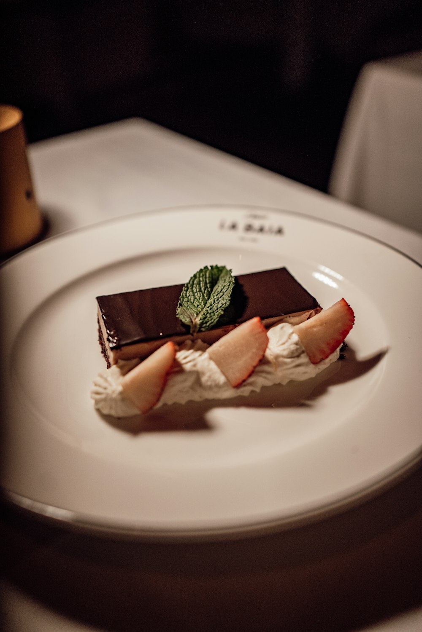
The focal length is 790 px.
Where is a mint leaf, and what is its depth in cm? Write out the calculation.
Pixel: (205, 298)
Edges: (188, 326), (224, 265)
Size in the image = sqrt((224 - 188)^2 + (326 - 265)^2) = 71 px
Physical size ≈ 3.6 cm
Distance from the camera = focal length * physical size / size in the image = 790 * 3.6 / 71 = 40.1 cm
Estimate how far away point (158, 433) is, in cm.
35.2
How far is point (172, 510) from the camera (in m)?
0.304
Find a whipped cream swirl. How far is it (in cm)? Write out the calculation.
Pixel: (209, 376)
Edges: (91, 395), (338, 351)
Size in the image = sqrt((338 - 91)^2 + (395 - 351)^2) = 251 px
Physical size ≈ 11.9 cm
Distance from the camera = focal length * physical size / size in the image = 790 * 11.9 / 251 = 37.5 cm
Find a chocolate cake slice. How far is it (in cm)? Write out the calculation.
Pixel: (163, 325)
Edges: (98, 330), (309, 294)
Size in the image = sqrt((309 - 98)^2 + (330 - 294)^2) = 214 px
Physical size ≈ 11.0 cm
Distance from the camera = focal length * physical size / size in the image = 790 * 11.0 / 214 = 40.6 cm
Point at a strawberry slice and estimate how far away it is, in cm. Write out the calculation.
Pixel: (149, 377)
Edges: (133, 403), (172, 342)
Size in the image = sqrt((172 - 133)^2 + (403 - 342)^2) = 72 px
Physical size ≈ 3.3 cm
Distance from the camera = focal length * physical size / size in the image = 790 * 3.3 / 72 = 36.2 cm
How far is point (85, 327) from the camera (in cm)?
42.2
